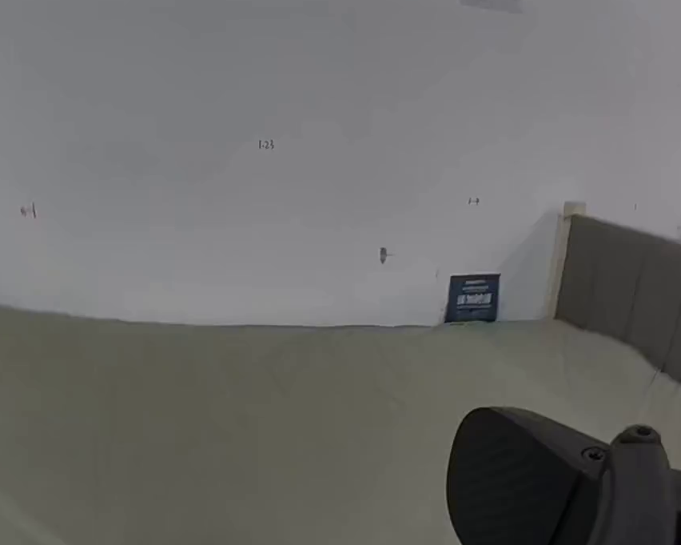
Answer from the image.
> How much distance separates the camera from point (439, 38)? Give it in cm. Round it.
Estimated at 114 cm.
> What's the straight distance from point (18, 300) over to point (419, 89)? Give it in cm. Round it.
126 cm or so.
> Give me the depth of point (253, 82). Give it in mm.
The depth is 1053 mm.
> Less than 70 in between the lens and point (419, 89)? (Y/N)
Y.
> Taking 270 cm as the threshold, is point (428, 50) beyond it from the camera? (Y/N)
N.
